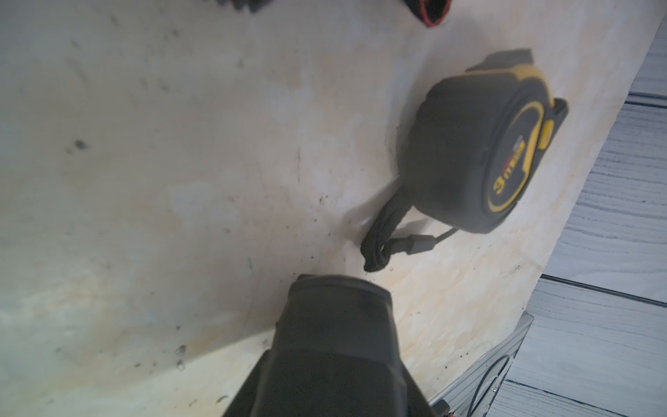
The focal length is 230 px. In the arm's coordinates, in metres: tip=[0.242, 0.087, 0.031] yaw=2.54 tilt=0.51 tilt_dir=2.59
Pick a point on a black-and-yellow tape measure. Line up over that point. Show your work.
Black-and-yellow tape measure: pixel (492, 115)
Where the gripper would land: (309, 318)
Gap right in the image ≈ 0.050 m
Gap up in the image ≈ 0.083 m
Image right, in the arm's axes = (cos(yaw), sin(yaw)) = (cos(2.54), sin(2.54)) = (-0.824, 0.566)
Image up, in the arm's axes = (-sin(yaw), cos(yaw)) = (-0.566, -0.824)
Move = gap right × image right + gap up × image up = 0.050 × (-0.824, 0.566) + 0.083 × (-0.566, -0.824) = (-0.088, -0.040) m
Goal = tip + move = (0.242, 0.087) + (-0.088, -0.040) = (0.154, 0.047) m
Distance to move = √((-0.088)² + (-0.040)²) = 0.097 m
Already lined up (within 0.02 m)? 0.097 ≥ 0.02, so no
